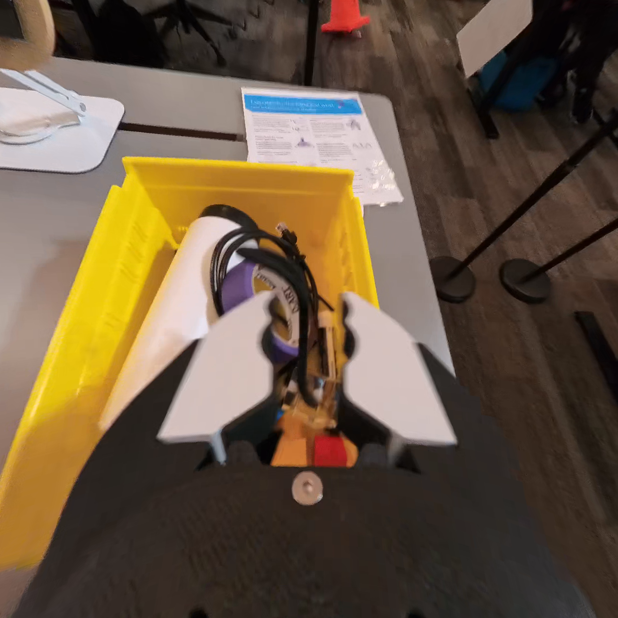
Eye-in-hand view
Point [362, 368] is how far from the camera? About 8.4 cm from the camera.
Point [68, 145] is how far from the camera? About 36.4 cm from the camera.
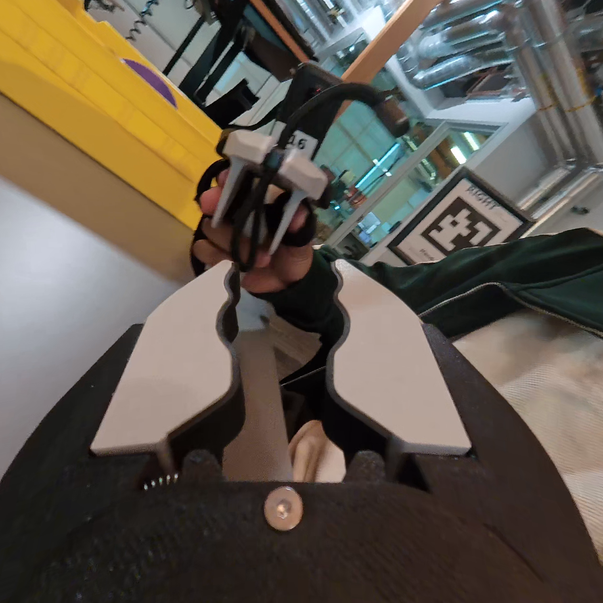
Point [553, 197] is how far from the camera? About 277.0 cm from the camera.
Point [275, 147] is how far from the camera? About 15.8 cm from the camera.
